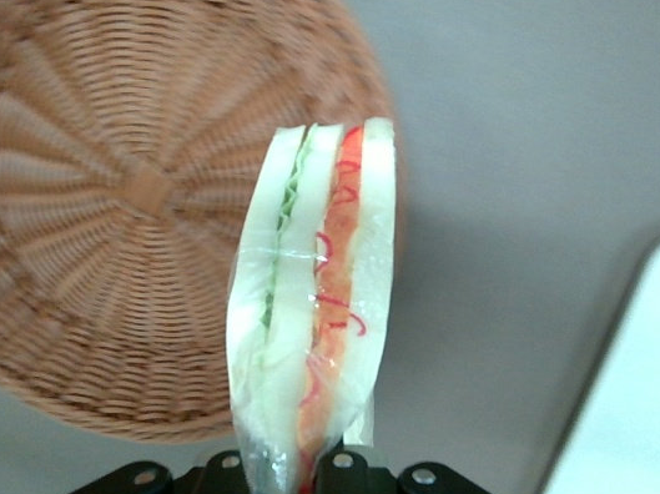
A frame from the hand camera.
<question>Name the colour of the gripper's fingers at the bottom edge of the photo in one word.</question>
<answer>Black</answer>
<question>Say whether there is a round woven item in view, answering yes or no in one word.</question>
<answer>Yes</answer>
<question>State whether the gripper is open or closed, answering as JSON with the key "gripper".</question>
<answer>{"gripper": "closed"}</answer>
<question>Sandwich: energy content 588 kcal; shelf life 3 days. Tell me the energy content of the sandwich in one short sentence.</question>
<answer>The sandwich's energy content is 588 kcal.</answer>
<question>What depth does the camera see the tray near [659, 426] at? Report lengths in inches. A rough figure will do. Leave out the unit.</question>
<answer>12</answer>
